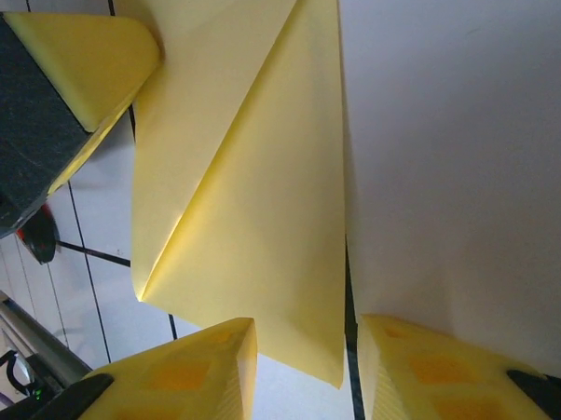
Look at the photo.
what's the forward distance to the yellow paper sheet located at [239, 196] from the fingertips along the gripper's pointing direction About 1.5 inches
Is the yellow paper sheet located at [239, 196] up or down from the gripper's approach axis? Up
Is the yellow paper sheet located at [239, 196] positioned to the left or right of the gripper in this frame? Left
